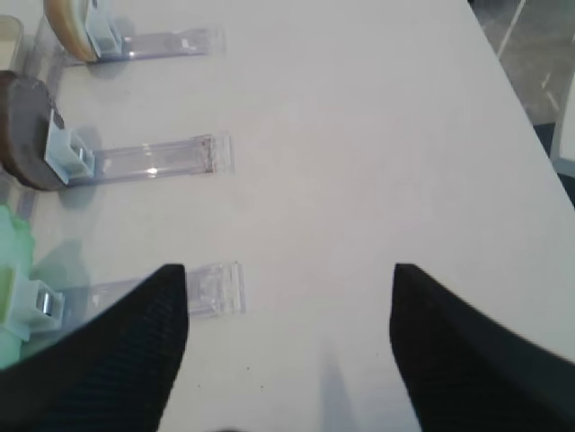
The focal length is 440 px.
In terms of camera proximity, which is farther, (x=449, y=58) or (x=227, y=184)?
(x=449, y=58)

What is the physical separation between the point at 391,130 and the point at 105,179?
25.3 cm

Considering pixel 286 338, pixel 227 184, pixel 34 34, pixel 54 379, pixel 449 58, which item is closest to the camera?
pixel 54 379

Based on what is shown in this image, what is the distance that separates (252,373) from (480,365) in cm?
24.6

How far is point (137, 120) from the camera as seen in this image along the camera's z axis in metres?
0.410

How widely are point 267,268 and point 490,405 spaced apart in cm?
27.0

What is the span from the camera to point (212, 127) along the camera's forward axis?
1.324ft

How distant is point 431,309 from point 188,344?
0.812 feet

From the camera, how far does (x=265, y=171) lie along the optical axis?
0.377m

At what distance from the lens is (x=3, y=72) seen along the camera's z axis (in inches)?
12.33

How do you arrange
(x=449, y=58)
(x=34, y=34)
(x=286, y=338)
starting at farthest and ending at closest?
(x=34, y=34)
(x=449, y=58)
(x=286, y=338)

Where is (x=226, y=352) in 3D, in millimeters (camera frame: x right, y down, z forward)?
(-43, 103, 302)

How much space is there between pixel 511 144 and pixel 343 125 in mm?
145

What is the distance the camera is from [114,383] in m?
0.077

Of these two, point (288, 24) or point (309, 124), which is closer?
point (309, 124)

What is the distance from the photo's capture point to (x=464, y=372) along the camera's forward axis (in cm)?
7.7

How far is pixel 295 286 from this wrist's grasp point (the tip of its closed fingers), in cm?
20.5

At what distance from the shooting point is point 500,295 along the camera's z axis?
316mm

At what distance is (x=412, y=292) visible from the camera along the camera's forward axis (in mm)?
103

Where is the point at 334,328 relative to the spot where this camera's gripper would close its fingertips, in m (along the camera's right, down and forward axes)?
(0.032, 0.063, 0.185)

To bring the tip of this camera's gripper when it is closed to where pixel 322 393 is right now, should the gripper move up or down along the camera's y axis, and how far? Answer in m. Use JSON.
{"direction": "down", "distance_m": 0.099}

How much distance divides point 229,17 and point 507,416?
0.490 meters

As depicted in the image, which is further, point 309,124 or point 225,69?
point 225,69

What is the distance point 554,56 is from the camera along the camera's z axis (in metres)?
1.591

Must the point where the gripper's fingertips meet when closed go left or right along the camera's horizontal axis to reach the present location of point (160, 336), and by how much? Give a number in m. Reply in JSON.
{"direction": "left", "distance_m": 0.029}

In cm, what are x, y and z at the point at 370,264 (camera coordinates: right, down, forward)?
(6.1, 4.7, 33.1)

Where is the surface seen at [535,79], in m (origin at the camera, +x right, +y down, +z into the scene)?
(0.851, -0.424, 1.532)
